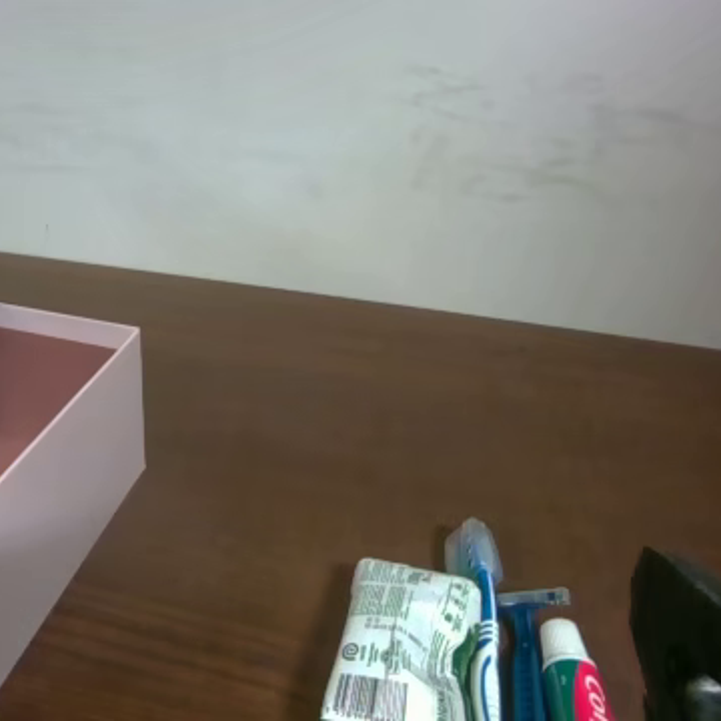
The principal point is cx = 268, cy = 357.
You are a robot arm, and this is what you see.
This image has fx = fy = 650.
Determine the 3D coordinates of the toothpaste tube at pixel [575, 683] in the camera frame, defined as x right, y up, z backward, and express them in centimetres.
12.0, -12.8, -25.2
